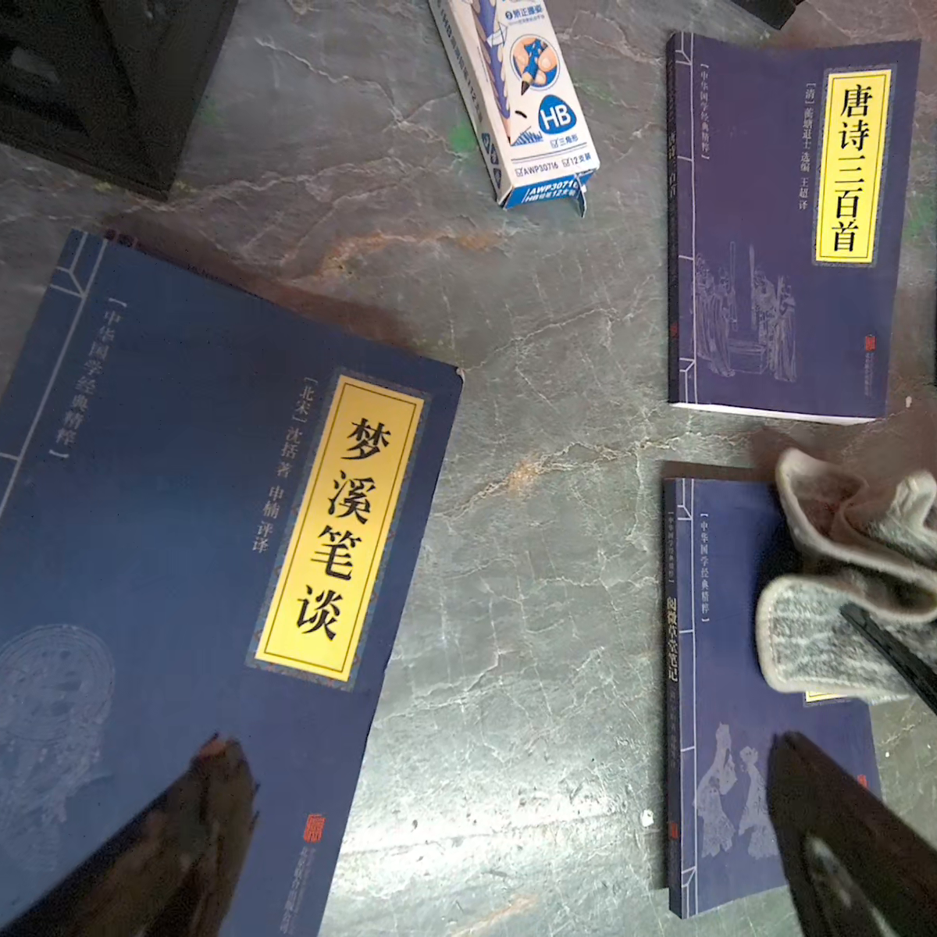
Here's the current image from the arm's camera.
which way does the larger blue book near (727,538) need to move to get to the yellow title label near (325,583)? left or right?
left

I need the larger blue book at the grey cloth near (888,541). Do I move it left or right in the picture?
right

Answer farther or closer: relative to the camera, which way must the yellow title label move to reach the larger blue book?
farther

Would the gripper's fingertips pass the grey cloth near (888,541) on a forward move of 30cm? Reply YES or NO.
YES

